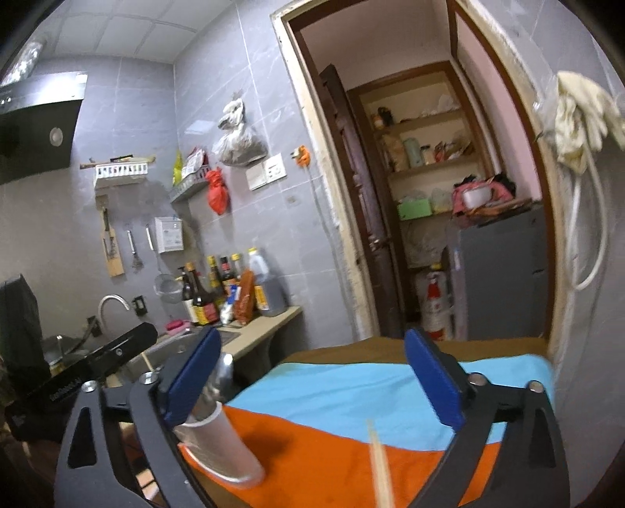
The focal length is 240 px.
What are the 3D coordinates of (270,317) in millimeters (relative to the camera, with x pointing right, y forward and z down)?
(-142, 840, 205)

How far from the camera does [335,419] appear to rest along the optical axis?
295 mm

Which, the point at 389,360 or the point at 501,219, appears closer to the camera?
the point at 389,360

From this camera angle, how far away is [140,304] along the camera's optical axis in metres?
0.80

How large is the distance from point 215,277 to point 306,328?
0.44 meters

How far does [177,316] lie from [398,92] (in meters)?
2.27

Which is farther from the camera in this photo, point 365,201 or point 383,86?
point 383,86

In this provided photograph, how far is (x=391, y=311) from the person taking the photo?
1.42 m

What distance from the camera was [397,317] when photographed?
4.613 feet

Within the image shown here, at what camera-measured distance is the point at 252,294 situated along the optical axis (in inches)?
33.21

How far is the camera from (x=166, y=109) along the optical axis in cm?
97.2

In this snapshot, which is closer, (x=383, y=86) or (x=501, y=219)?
(x=501, y=219)

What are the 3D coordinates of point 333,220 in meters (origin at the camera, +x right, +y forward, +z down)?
(0.073, 0.751, -0.127)

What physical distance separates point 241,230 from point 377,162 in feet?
4.04

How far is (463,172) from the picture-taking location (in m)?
1.52

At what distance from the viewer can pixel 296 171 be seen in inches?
30.03

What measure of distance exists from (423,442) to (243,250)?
913mm

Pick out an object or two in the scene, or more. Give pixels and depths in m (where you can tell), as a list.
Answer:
- holder (223, 446): 0.191 m
- chopstick (381, 469)
- cloth (352, 391): 0.337 m
